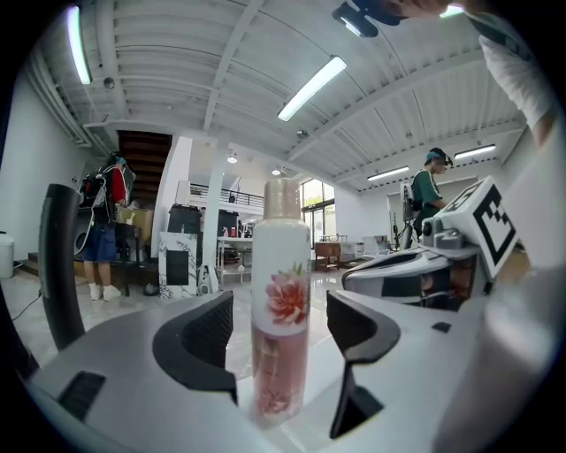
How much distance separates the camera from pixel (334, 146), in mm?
About 2755 mm.
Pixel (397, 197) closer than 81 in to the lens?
No.
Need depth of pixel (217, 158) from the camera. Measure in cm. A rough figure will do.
About 220 cm.
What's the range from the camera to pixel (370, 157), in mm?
About 2939 mm.
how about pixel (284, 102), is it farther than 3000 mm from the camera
No.
